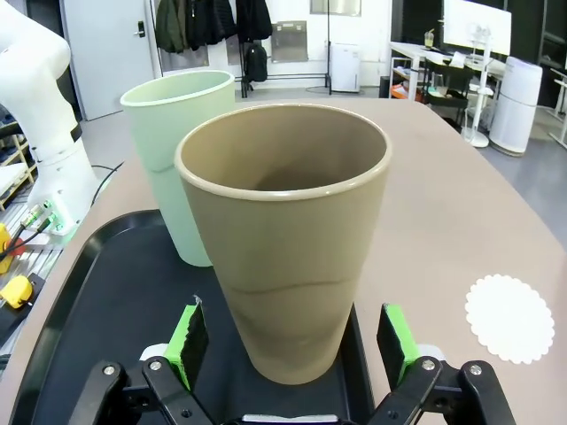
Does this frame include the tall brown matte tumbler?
Yep.
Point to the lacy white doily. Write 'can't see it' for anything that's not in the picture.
(512, 317)
